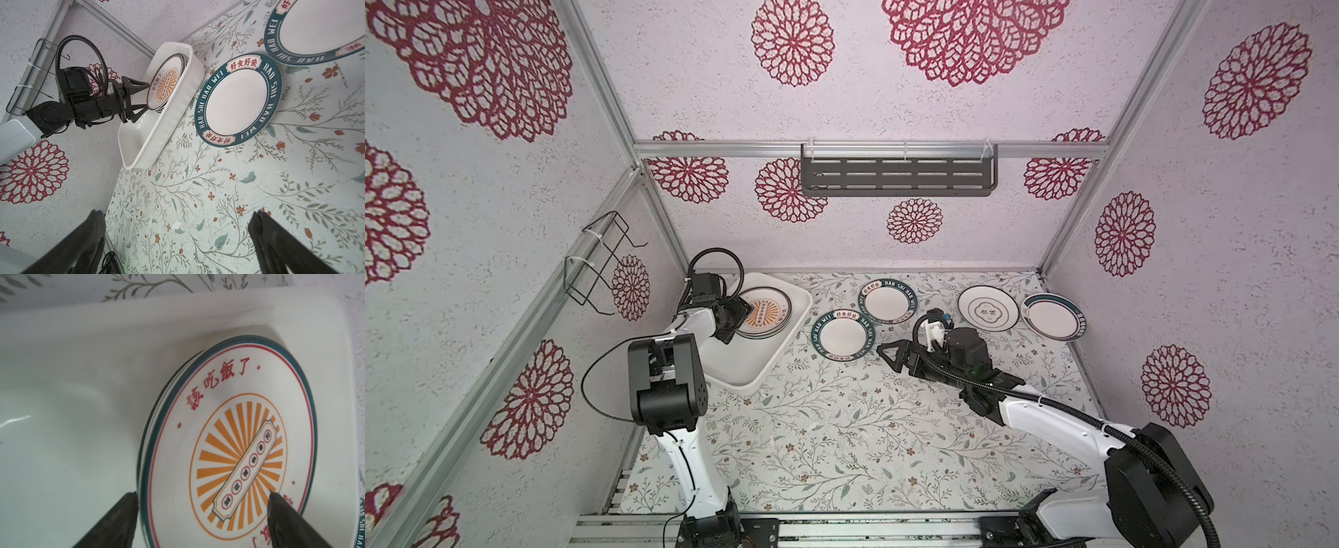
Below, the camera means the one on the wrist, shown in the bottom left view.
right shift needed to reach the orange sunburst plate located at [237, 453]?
yes

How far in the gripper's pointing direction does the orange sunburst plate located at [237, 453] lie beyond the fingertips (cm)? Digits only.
4.7

